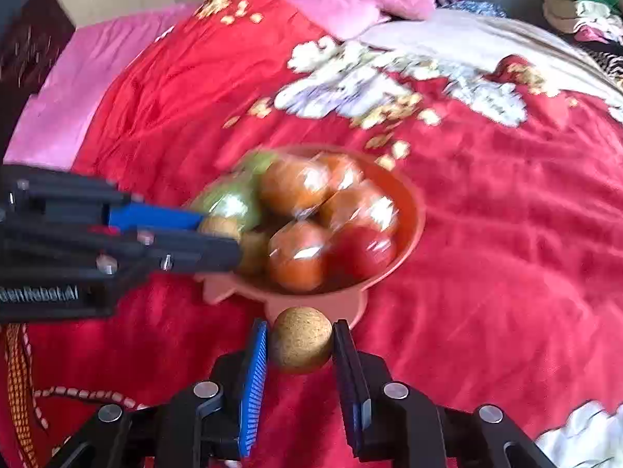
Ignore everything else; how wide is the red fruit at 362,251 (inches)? 1.3
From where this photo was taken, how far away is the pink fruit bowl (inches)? 5.8
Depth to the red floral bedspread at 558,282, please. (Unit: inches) 5.7
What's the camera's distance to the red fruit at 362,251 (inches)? 5.9
